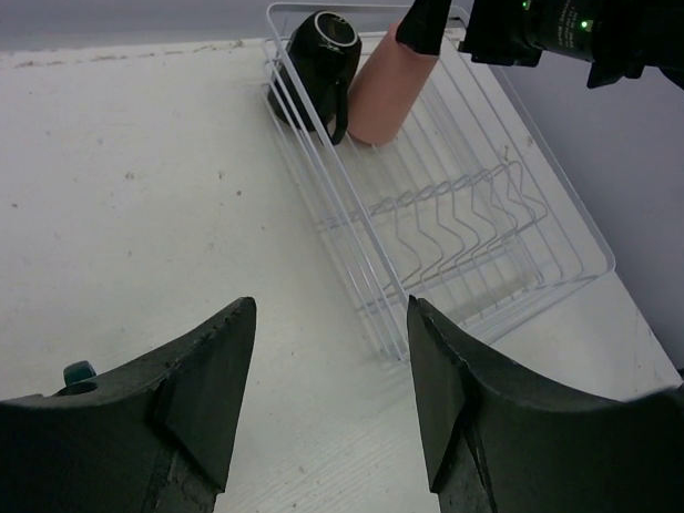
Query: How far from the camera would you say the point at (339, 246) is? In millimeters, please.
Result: ~500 mm
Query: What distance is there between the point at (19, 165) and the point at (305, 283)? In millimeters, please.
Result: ~286 mm
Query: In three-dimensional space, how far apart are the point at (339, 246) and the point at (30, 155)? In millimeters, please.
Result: ~313 mm
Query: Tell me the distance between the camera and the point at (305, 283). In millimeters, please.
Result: ~466 mm
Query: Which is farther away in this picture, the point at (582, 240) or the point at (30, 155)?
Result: the point at (582, 240)
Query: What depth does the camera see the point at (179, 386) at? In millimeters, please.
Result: ~83 mm
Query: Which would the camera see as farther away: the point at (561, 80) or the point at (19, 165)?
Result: the point at (561, 80)
